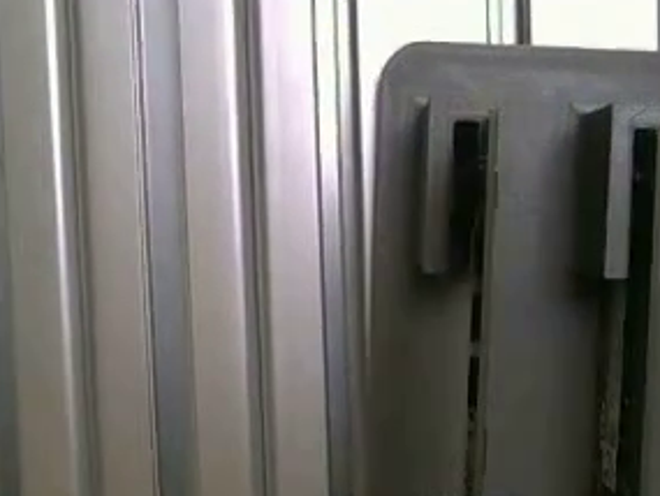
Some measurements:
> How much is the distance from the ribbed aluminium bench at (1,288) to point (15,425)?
about 3.2 centimeters
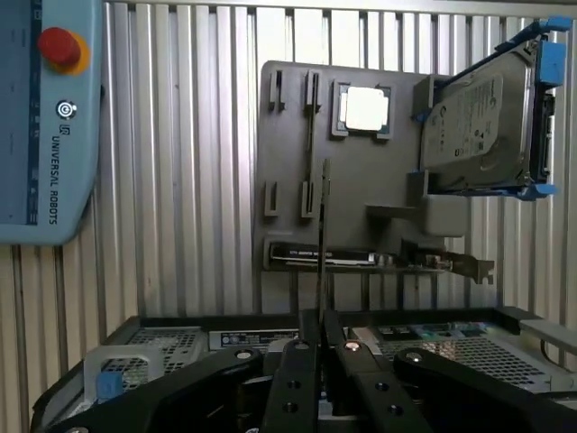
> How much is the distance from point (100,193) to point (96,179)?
about 1.4 centimeters
